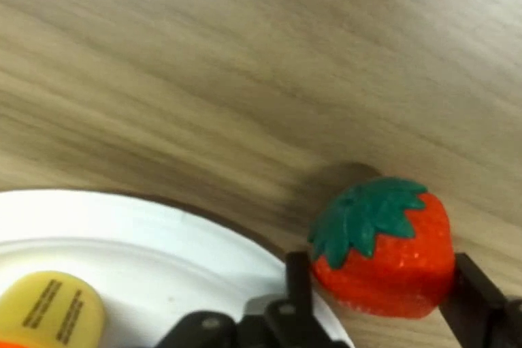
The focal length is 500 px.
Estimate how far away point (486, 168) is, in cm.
17.5
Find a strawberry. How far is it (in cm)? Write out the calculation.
Location: (380, 234)
Endpoints: (312, 247), (452, 247)
Span in the image = 452 - 312 = 140 px
Real span ≈ 4.2 cm
Distance from the camera = focal length * real span / span in the image = 500 * 4.2 / 140 = 15.0 cm
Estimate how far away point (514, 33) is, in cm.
15.7
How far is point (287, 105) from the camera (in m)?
0.16
